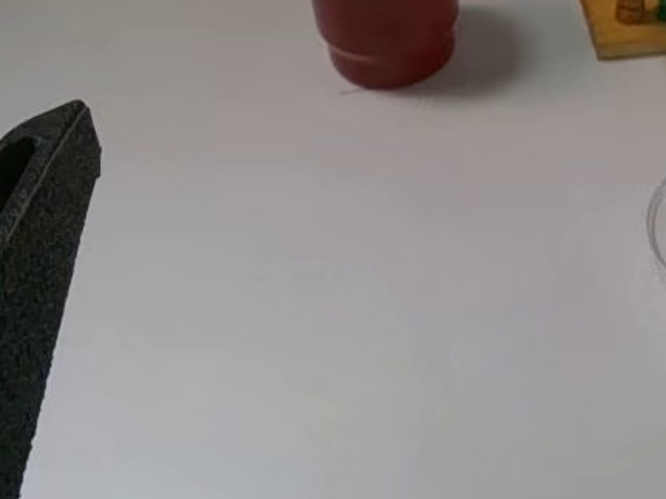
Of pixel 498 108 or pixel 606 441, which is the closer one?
pixel 606 441

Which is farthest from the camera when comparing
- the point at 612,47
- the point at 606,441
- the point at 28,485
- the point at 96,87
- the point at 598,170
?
the point at 96,87

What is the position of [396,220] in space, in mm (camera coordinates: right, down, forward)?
(31, -14, 472)

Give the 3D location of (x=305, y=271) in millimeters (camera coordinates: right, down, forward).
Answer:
(-12, 9, 461)

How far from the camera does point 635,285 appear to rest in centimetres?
42.7

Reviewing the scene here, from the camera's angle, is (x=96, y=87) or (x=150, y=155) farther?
(x=96, y=87)

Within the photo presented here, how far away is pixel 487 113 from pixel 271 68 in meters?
0.128

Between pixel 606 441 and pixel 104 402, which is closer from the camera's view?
pixel 606 441

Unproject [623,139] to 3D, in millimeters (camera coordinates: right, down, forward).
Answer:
(144, -54, 481)

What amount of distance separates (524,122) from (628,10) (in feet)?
0.286

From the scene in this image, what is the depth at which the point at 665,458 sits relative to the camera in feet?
1.229

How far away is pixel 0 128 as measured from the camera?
1.828ft

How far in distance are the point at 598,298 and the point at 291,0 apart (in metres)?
0.279

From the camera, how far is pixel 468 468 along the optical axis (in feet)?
1.270

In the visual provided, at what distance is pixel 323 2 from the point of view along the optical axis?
19.61 inches

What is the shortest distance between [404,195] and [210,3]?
0.206 m

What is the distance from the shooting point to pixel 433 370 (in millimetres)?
416

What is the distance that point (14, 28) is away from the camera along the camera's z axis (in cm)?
61.5

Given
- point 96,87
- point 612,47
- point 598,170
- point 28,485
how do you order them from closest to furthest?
point 28,485 < point 598,170 < point 612,47 < point 96,87

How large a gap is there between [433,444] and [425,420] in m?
0.011

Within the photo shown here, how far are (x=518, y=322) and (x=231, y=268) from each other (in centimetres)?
13.6

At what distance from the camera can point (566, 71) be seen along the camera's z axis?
0.519m

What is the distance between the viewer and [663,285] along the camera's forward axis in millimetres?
415
